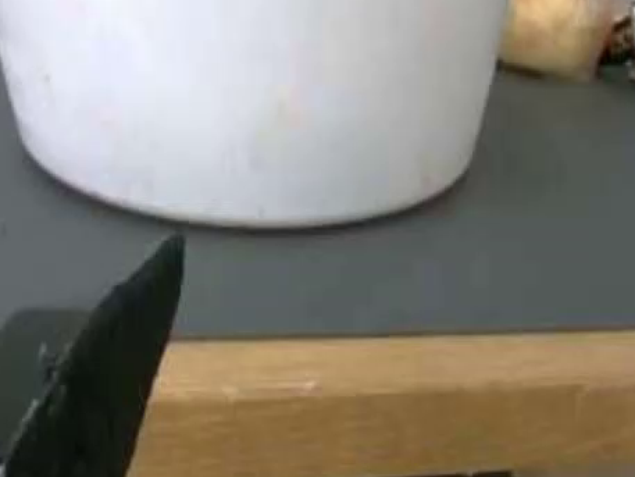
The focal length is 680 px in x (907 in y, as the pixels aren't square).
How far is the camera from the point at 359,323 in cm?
19.1

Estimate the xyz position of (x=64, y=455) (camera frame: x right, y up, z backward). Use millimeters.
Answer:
(-32, -21, -90)

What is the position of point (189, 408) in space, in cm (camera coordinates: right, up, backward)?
(-3.1, -3.1, -16.9)

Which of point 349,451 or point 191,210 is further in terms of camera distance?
point 191,210

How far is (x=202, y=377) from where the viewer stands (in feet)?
0.57

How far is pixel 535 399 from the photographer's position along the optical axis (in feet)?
0.58

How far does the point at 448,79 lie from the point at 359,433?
99 millimetres

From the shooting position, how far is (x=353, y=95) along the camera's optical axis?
208mm

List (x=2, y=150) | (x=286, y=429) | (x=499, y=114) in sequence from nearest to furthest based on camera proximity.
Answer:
1. (x=286, y=429)
2. (x=2, y=150)
3. (x=499, y=114)

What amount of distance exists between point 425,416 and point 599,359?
53 mm

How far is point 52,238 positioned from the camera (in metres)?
0.22

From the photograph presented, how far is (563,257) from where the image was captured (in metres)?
0.23

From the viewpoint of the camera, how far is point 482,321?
0.20m

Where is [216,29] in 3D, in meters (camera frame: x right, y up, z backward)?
(-0.027, 0.043, -0.192)

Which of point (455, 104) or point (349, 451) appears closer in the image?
point (349, 451)

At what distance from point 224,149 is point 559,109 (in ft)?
0.77

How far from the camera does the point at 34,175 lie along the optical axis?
25.7 cm

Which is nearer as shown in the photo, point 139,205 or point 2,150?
point 139,205

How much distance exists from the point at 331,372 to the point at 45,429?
97mm

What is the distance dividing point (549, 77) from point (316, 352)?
1.006ft

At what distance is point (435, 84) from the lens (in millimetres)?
223

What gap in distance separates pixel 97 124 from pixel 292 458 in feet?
0.33

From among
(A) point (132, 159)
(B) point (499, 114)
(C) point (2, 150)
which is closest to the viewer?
(A) point (132, 159)
